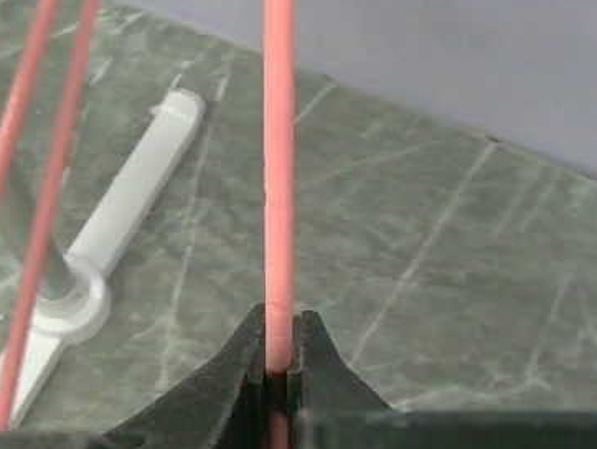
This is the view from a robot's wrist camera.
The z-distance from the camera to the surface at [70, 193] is 495 millimetres.
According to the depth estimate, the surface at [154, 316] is 463 millimetres from the camera.
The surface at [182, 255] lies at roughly 486 millimetres from the camera.
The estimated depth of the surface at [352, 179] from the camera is 535 millimetres.
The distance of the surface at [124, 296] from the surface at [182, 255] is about 52 millimetres.
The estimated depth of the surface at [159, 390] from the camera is 442 millimetres.
